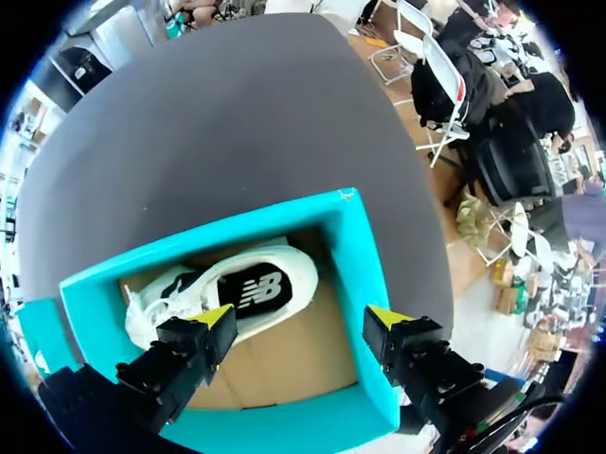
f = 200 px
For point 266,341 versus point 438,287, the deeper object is point 438,287.
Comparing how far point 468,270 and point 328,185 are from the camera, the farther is point 468,270.
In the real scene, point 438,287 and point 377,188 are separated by 22.2 cm, point to point.
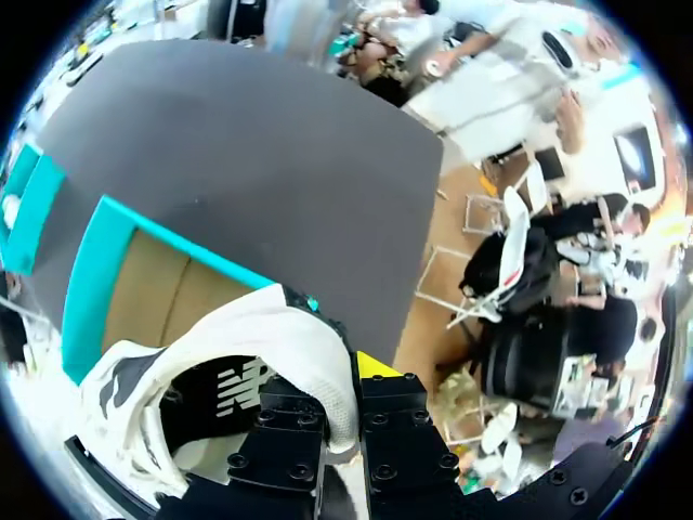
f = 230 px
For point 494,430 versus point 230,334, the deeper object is point 494,430.
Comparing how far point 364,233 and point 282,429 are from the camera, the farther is point 364,233.
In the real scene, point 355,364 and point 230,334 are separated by 5.9 cm, point to point.
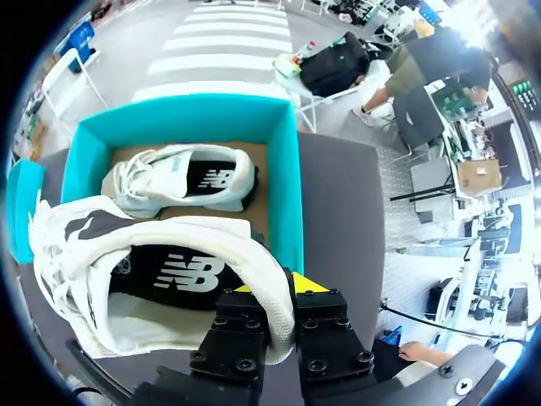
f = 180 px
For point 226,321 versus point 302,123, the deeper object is point 302,123.
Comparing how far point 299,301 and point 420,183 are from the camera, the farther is point 420,183.
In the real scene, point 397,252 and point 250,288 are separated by 182.5 cm, point to point.
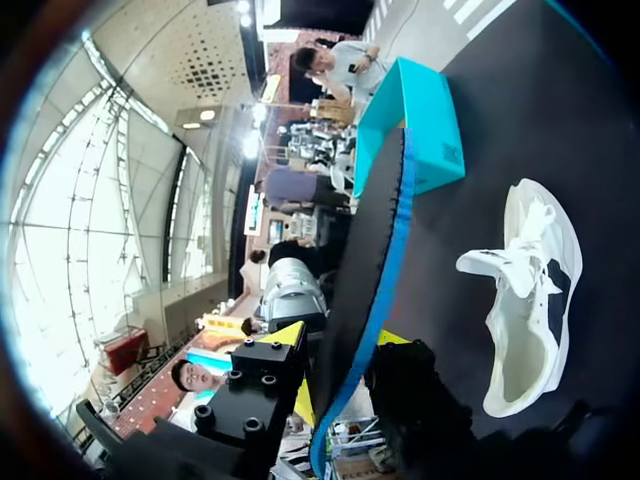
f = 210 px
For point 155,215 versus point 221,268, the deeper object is point 221,268.
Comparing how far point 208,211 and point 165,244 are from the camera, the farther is point 208,211.
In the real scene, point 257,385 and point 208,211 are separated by 702.2 cm, point to point.
